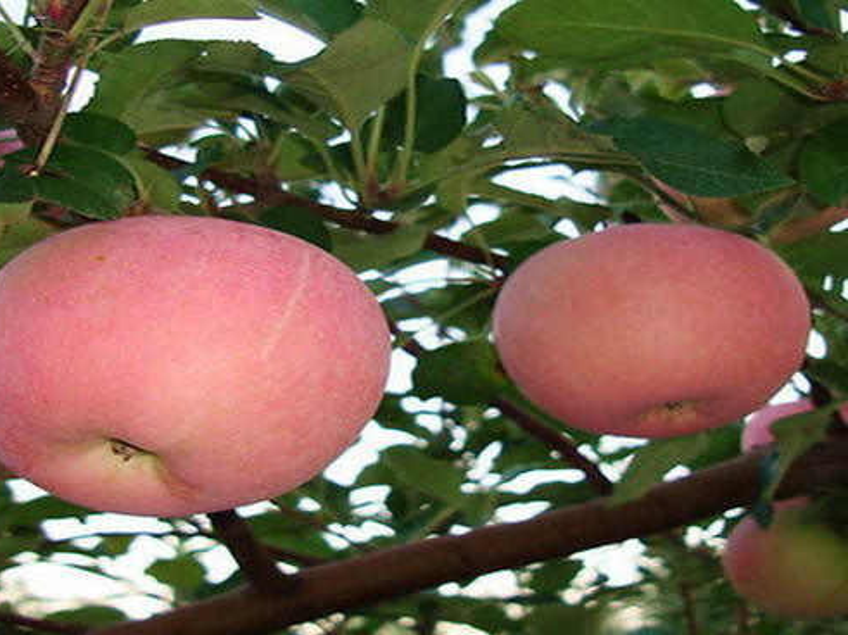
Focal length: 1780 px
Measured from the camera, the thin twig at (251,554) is 19 inches away.
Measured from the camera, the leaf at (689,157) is 16 inches away.
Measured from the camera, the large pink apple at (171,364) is 14 inches away.
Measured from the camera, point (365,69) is 16 inches away.
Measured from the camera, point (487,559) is 21 inches away.
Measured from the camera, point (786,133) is 18 inches away.
